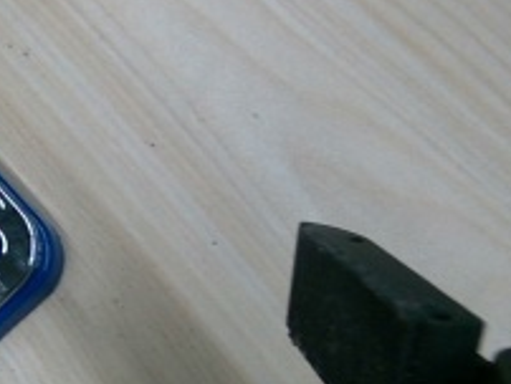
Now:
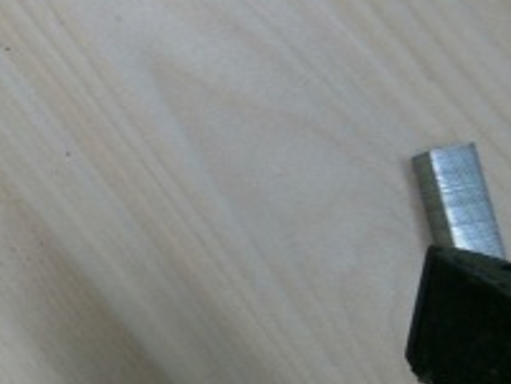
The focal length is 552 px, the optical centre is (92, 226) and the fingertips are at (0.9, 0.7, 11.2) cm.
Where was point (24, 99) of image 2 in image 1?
[169, 192]
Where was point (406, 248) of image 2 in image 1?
out of view
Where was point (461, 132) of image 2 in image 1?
out of view
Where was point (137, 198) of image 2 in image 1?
[283, 284]
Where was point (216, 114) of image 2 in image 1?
[357, 204]
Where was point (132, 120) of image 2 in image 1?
[275, 209]
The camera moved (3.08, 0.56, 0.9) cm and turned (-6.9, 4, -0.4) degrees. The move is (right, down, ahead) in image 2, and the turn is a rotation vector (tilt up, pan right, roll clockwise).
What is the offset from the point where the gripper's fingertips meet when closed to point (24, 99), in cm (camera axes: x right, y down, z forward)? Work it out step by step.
Match in image 1: (169, 192)
Lens distortion: small
Corrected for the turn = (169, 192) rotated by (6.9, -4, 0.4) degrees = (131, 125)
Shift in x = 131 - 24 = 107 px
Pixels from centre = 131 - 92 = 39 px
Depth = (focal length × move right - pixels from centre × move ahead) / shift = (552 × 3.08 - 39 × 0.9) / 107 = (1700.16 - 35.1) / 107 = 1665.06 / 107 = 15.6 cm
Right of the camera = (x - centre x) × depth / focal length = (24 - 92) × 15.6 / 552 = -1.9 cm
Down from the camera = (y - centre y) × depth / focal length = (99 - 226) × 15.6 / 552 = -3.6 cm
Offset = (right, down, depth) - fingertips = (-1.9, -3.6, 15.6) - (0.9, 0.7, 11.2) = (-2.8, -4.3, 4.4) cm
Between the fingers? no
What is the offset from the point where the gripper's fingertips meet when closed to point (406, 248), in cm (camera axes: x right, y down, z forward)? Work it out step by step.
Match in image 1: out of view, so can't triangulate
Estimated depth ≈ 14.7 cm
Right of the camera = (x - centre x) × depth / focal length = (406 - 92) × 14.7 / 552 = 8.4 cm
Down from the camera = (y - centre y) × depth / focal length = (248 - 226) × 14.7 / 552 = 0.6 cm
Offset = (right, down, depth) - fingertips = (8.4, 0.6, 14.7) - (0.9, 0.7, 11.2) = (7.5, -0.1, 3.5) cm
Between the fingers? no
